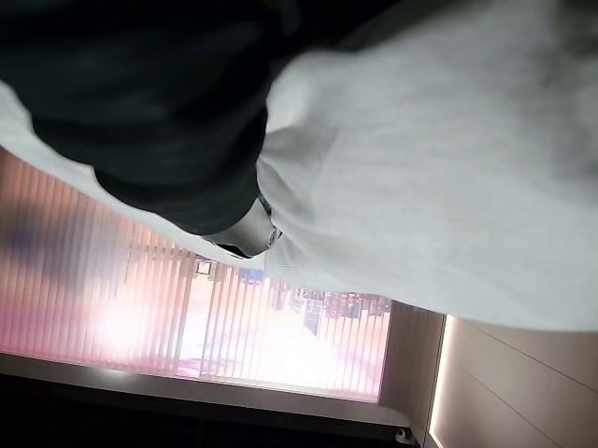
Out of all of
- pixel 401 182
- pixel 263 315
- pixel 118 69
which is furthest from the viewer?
pixel 263 315

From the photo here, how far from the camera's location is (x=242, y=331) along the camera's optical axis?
139.5cm

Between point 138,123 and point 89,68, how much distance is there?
1.4 centimetres

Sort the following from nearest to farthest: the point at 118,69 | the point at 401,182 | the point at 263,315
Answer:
1. the point at 118,69
2. the point at 401,182
3. the point at 263,315

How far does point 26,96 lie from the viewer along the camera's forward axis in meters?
0.068

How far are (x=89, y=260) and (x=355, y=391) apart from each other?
1.410 meters

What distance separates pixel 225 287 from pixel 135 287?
0.423 m

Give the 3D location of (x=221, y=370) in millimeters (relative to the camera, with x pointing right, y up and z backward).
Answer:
(-301, -630, -1410)

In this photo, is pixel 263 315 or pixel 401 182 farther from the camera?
pixel 263 315

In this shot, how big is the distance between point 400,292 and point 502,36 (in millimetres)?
90

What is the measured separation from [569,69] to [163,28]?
11.2cm

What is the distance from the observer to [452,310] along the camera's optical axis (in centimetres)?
11.6

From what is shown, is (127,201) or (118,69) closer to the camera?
(118,69)

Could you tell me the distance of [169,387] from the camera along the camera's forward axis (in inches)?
56.32

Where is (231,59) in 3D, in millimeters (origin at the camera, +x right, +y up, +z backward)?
(-13, 42, -69)

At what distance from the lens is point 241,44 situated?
0.223ft

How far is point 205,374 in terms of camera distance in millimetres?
1415

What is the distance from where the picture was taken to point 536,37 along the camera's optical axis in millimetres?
78

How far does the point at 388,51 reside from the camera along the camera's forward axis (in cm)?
7.1

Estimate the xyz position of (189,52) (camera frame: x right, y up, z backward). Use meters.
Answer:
(-0.021, 0.040, -0.064)

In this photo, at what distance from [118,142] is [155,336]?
1.524m

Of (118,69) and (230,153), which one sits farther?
(230,153)

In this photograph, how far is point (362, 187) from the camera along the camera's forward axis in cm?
8.9
